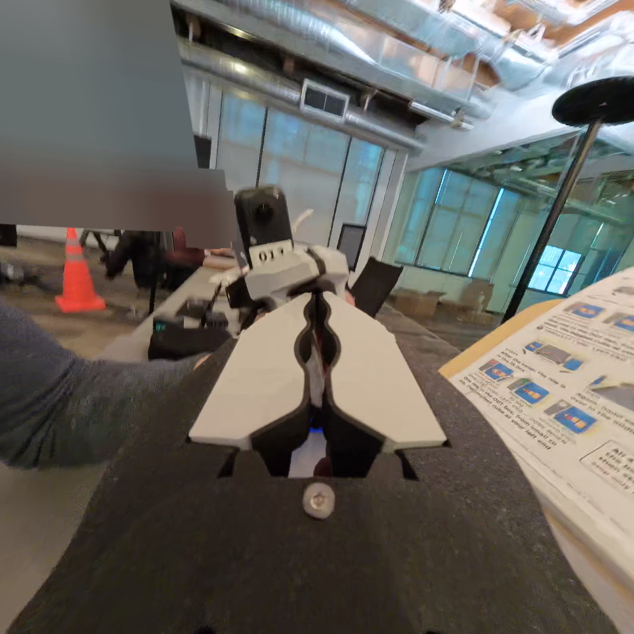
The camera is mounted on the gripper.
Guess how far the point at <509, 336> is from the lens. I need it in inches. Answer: 14.3 in
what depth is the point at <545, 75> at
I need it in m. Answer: 2.419 m
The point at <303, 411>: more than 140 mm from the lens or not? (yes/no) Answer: no
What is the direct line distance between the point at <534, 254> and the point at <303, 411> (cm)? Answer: 191.5 cm
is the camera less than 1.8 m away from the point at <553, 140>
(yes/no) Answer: no
